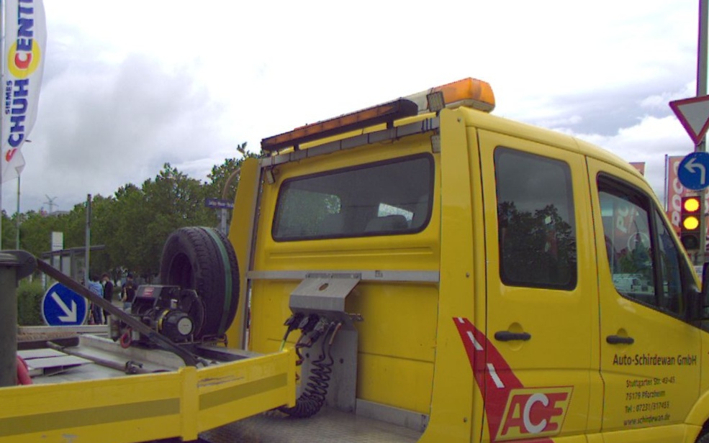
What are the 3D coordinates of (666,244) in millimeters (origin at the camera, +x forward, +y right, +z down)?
(4548, 1828, 151)

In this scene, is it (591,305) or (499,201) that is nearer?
(499,201)

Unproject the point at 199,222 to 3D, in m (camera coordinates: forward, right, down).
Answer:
(3.41, -0.76, 0.00)

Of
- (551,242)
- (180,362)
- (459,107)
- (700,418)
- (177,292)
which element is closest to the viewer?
(180,362)

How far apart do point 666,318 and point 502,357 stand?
4.92 feet

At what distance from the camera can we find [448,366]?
3.15 metres

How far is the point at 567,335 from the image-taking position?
3727 mm

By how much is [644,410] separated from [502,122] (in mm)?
1819

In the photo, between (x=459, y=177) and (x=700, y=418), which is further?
(x=700, y=418)

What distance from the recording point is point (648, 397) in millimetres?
4217

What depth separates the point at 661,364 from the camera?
14.0ft

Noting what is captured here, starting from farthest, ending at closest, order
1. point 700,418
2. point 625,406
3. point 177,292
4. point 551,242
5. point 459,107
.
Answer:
point 700,418 → point 625,406 → point 551,242 → point 459,107 → point 177,292

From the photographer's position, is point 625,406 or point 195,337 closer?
point 195,337

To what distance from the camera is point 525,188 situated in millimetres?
3717

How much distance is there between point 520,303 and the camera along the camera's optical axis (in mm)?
3492

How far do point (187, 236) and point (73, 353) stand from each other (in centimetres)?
75

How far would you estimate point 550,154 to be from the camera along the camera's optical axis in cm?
380

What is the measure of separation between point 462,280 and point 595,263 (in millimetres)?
1014

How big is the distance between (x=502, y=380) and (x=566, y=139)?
1.32 meters

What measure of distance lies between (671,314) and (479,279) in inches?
67.7

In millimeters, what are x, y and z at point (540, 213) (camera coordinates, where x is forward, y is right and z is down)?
(3835, 937, -29)

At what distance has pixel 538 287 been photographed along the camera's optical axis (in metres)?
3.60

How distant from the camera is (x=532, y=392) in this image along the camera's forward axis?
350 cm
